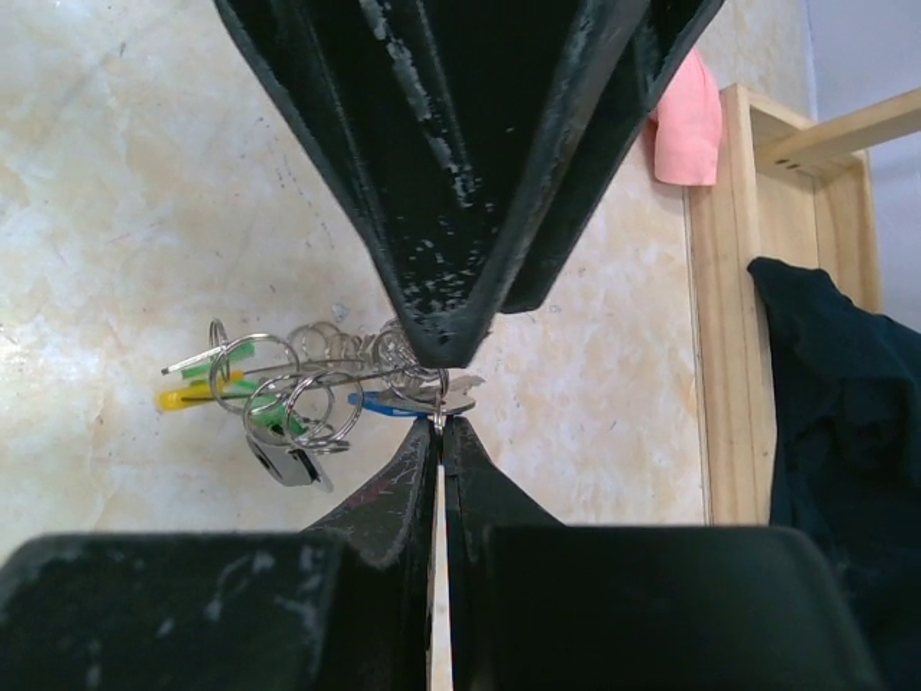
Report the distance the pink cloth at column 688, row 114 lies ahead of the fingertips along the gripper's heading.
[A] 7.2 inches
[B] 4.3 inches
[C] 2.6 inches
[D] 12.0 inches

D

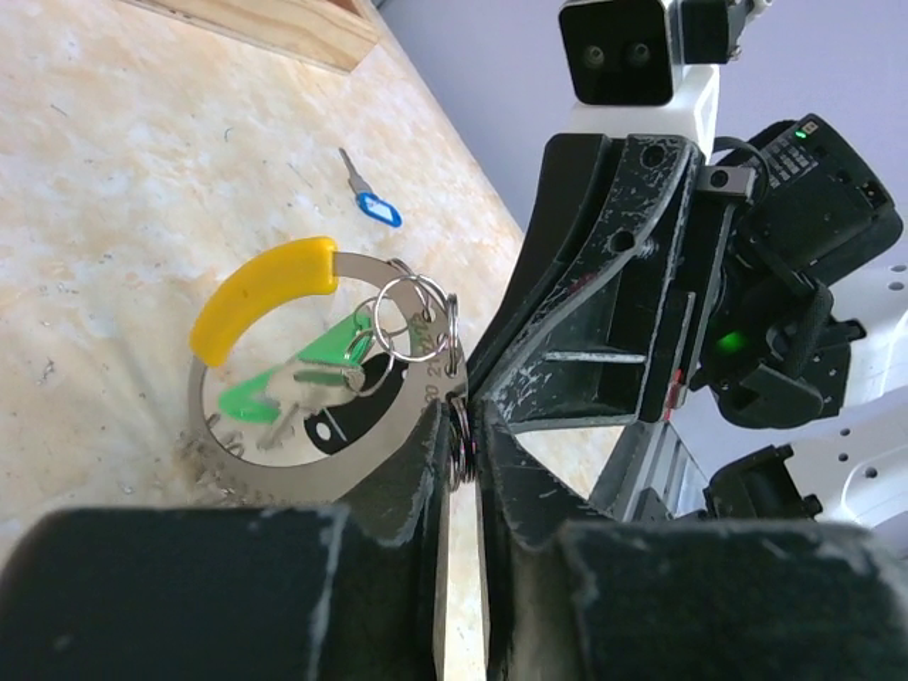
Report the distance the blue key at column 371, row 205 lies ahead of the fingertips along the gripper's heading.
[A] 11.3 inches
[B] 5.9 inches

A

